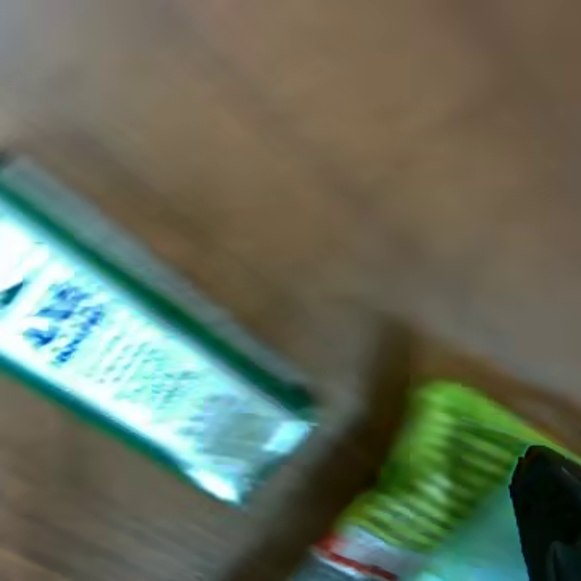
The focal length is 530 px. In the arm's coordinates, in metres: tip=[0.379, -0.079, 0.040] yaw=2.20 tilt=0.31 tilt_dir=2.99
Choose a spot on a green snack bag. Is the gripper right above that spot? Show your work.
Green snack bag: pixel (5, 263)
Where the gripper would land: (227, 414)
Error right in the image ≈ -0.044 m
Error up in the image ≈ 0.035 m
Image right, in the arm's axes = (cos(yaw), sin(yaw)) = (cos(2.20), sin(2.20)) = (-0.589, 0.808)
Image up, in the arm's axes = (-sin(yaw), cos(yaw)) = (-0.808, -0.589)
Move = error right × image right + error up × image up = -0.044 × (-0.589, 0.808) + 0.035 × (-0.808, -0.589) = (-0.002, -0.056) m
Target = tip + move = (0.379, -0.079) + (-0.002, -0.056) = (0.377, -0.135) m
Length of the move = √((-0.002)² + (-0.056)²) = 0.056 m
Lined up (within 0.02 m)? 0.056 ≥ 0.02, so no
